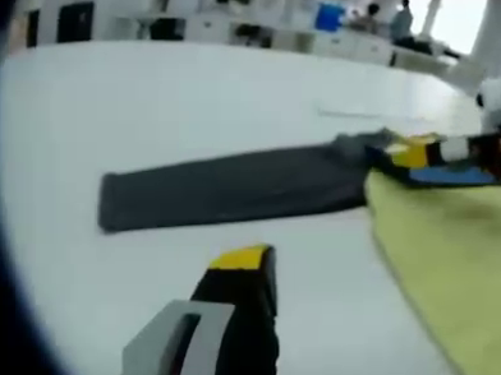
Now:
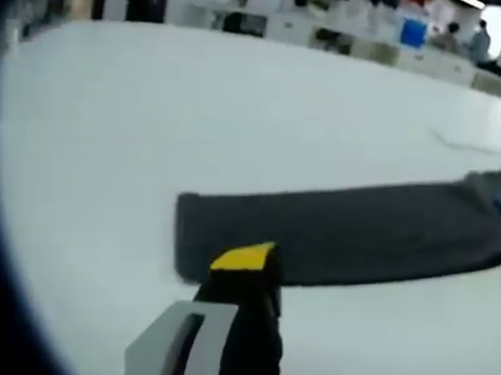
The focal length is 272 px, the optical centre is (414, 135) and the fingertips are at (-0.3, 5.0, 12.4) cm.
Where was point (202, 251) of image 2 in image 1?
[124, 211]
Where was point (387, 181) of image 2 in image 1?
[270, 147]
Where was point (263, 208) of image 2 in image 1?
[170, 176]
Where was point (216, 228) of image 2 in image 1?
[134, 194]
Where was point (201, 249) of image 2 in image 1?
[123, 209]
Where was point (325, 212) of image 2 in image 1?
[215, 174]
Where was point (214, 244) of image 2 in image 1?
[132, 205]
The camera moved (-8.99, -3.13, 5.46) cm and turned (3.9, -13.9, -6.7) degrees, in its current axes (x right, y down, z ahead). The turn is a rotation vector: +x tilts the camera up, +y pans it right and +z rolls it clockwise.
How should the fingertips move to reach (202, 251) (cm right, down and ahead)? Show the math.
In image 1: (124, 211)
Lens distortion: too large to triangulate
Estimated depth ≈ 13.7 cm
Right of the camera ≈ -15.2 cm
Down from the camera ≈ 8.4 cm
From the fingertips = (right, down, depth) - fingertips = (-15.2, 8.4, 13.7) - (-0.3, 5.0, 12.4) = (-14.9, 3.4, 1.3) cm
Would the fingertips close on that exact spot? no
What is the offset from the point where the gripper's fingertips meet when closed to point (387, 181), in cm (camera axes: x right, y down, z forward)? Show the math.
In image 1: (270, 147)
Lens distortion: too large to triangulate
Estimated depth ≈ 31.4 cm
Right of the camera ≈ -3.2 cm
Down from the camera ≈ 5.5 cm
From the fingertips = (right, down, depth) - fingertips = (-3.2, 5.5, 31.4) - (-0.3, 5.0, 12.4) = (-2.9, 0.5, 19.0) cm
Would the fingertips close on that exact spot? no
